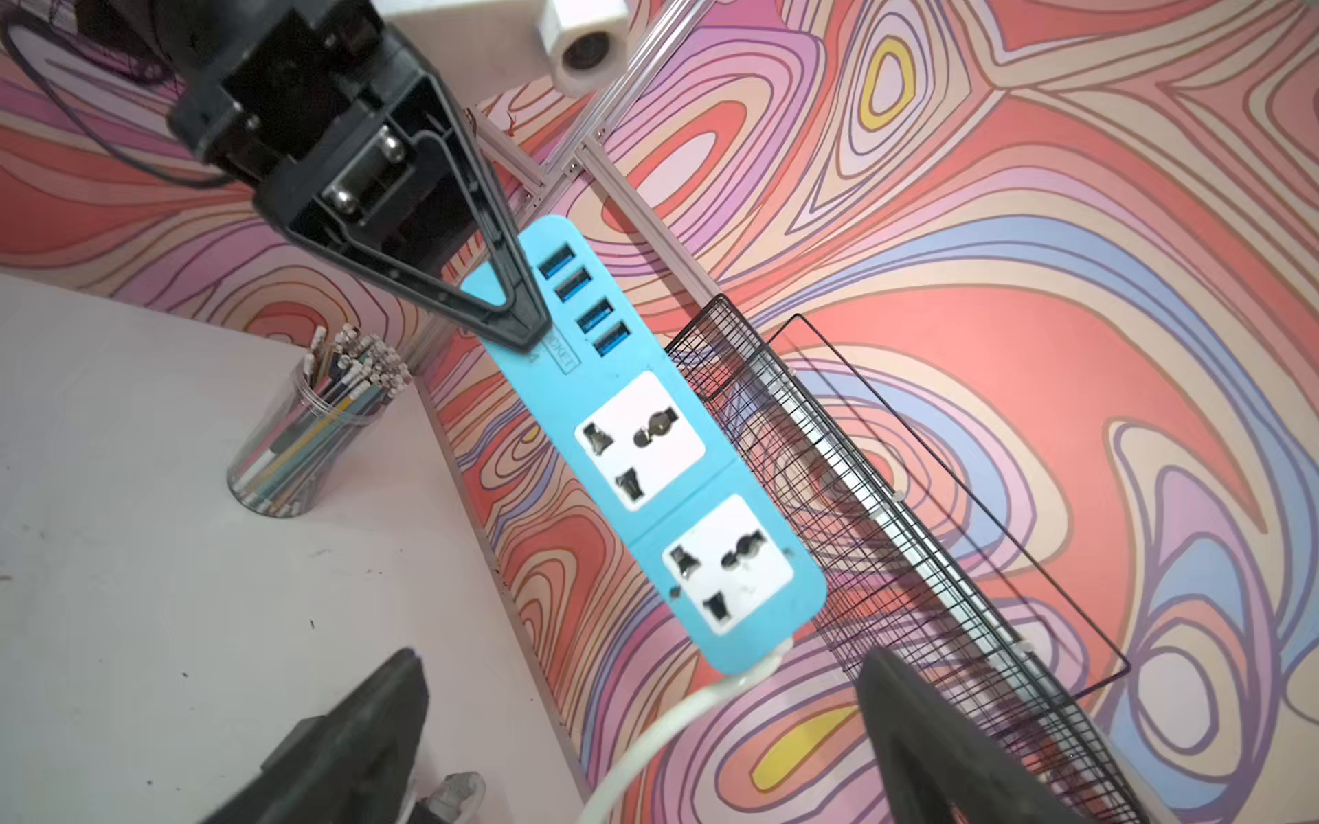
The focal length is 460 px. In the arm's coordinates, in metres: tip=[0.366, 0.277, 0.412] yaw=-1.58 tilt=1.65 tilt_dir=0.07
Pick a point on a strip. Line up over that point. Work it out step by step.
Strip: at (643, 443)
Spot straight below the gripper: below the image
Offset right in the image ≈ -0.010 m
Offset up in the image ≈ 0.078 m
Image right, in the arm's axes = (cos(yaw), sin(yaw)) = (cos(-1.58), sin(-1.58)) = (-0.009, -1.000)
Image up, in the arm's axes = (-sin(yaw), cos(yaw)) = (1.000, -0.009)
Move = offset right × image right + offset up × image up = -0.010 × (-0.009, -1.000) + 0.078 × (1.000, -0.009) = (0.078, 0.009) m
Target = tip + move = (0.366, 0.277) + (0.078, 0.009) = (0.444, 0.286) m
Distance to move = √(0.078² + 0.009²) = 0.079 m
Already lined up (within 0.02 m)? 0.079 ≥ 0.02, so no
